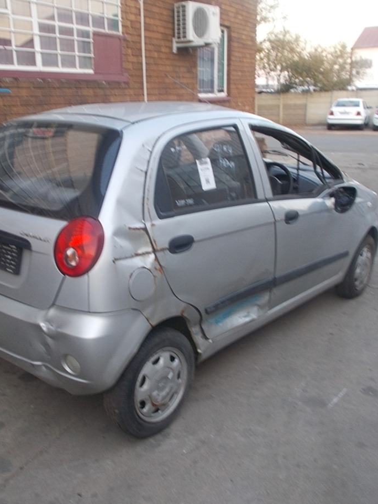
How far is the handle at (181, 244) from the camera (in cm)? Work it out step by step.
Edge pixels: (168, 248), (194, 238)
True span ≈ 12.7 cm
Span in pixels = √((194 − 168)² + (248 − 238)²) = 28 px
Focal length ≈ 510 px
Depth = focal length × true span / span in pixels = 510 × 12.7 / 28 = 231.3 cm
